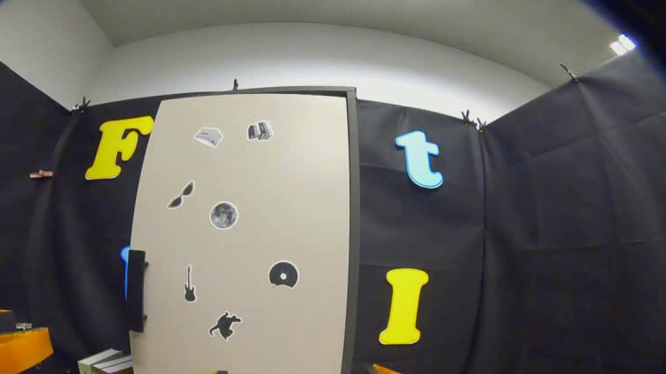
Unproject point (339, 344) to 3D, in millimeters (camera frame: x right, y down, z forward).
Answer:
(16, 251, 349)

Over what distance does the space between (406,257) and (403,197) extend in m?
0.239

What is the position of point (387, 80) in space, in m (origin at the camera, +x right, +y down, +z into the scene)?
(0.263, -0.567, 1.229)

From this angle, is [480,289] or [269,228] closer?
[269,228]

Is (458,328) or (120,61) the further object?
(120,61)

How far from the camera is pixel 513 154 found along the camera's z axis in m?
0.967

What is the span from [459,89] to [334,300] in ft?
4.459

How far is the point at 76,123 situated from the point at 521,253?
1.848 metres

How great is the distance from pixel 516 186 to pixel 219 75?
4.304 feet

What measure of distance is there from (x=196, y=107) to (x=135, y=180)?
0.557 m

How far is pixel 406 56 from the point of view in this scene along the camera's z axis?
1321 millimetres

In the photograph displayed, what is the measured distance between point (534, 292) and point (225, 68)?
61.84 inches

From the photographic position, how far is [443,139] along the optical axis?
1.129m

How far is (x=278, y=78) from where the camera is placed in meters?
1.156

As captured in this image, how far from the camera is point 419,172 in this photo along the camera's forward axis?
3.402 feet

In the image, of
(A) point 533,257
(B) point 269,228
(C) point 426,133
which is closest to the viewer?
(B) point 269,228

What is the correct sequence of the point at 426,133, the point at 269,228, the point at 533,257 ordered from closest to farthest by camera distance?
1. the point at 269,228
2. the point at 533,257
3. the point at 426,133

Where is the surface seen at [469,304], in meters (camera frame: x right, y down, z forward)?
(0.534, 0.462, 0.903)

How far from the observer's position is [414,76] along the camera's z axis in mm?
1266

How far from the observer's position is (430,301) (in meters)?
0.888

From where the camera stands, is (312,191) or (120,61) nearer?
(312,191)

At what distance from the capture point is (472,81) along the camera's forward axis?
4.364 ft

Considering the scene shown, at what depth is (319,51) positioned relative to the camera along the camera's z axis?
1251mm
